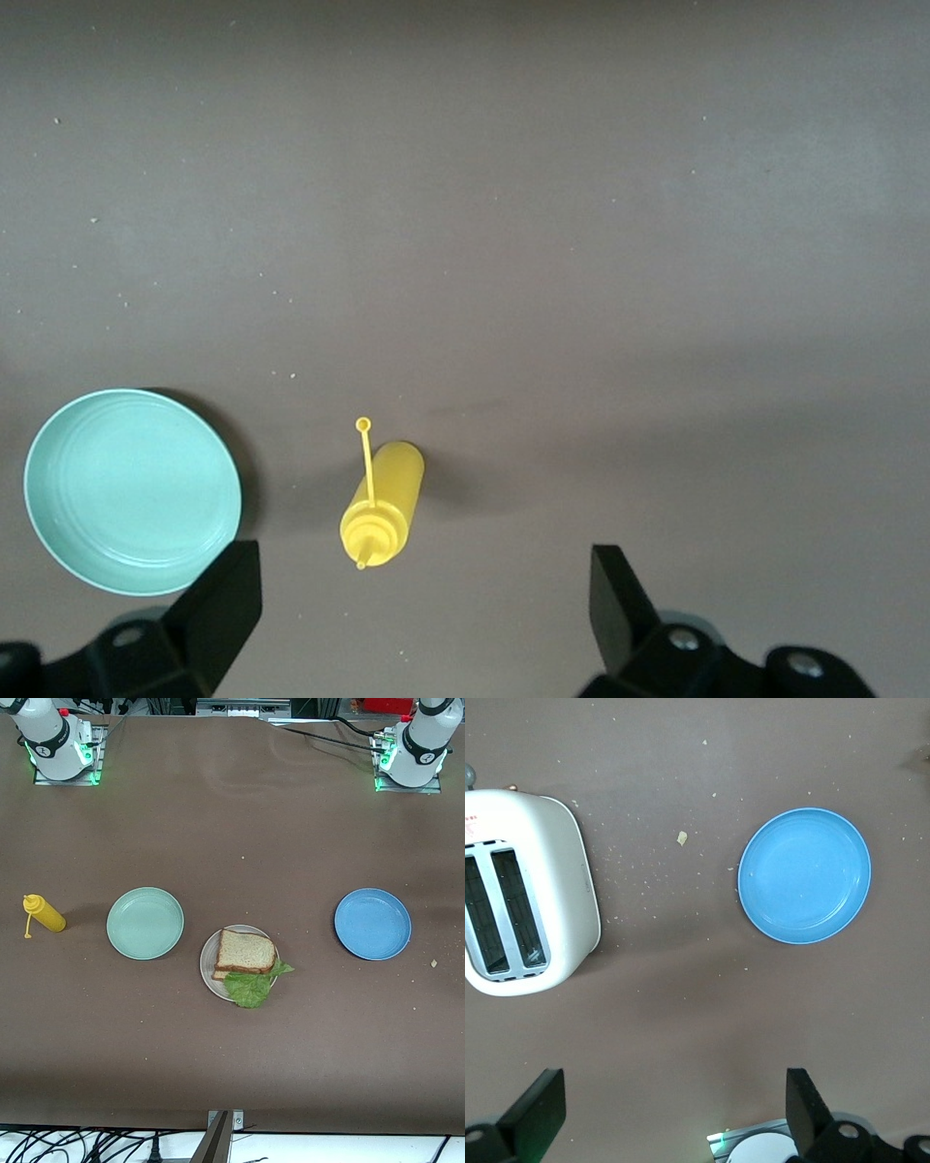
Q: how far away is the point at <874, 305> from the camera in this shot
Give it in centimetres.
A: Approx. 50.1 cm
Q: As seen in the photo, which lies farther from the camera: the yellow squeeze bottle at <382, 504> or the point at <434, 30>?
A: The point at <434, 30>
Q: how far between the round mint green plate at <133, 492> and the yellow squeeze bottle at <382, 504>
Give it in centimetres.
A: Approx. 29.6 cm
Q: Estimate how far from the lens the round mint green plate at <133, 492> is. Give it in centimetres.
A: Approx. 52.9 cm
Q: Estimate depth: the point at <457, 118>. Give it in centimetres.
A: Approx. 48.3 cm
